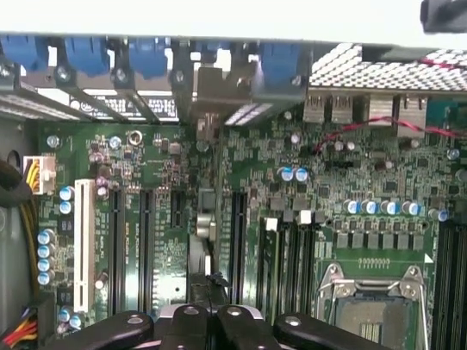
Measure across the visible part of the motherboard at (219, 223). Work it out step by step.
Physical size ≈ 27.3 cm
Edges: (40, 211), (438, 239)
Apparent size = sqrt((438 - 40)^2 + (239 - 211)^2) = 399 px
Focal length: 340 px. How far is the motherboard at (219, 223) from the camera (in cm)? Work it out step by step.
Depth = focal length * physical size / apparent size = 340 * 27.3 / 399 = 23.3 cm
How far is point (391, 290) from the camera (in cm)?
23.1
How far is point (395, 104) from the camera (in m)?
0.200
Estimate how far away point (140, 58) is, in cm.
10.7
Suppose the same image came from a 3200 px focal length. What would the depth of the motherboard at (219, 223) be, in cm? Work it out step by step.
Depth = focal length * physical size / apparent size = 3200 * 27.3 / 399 = 218.9 cm
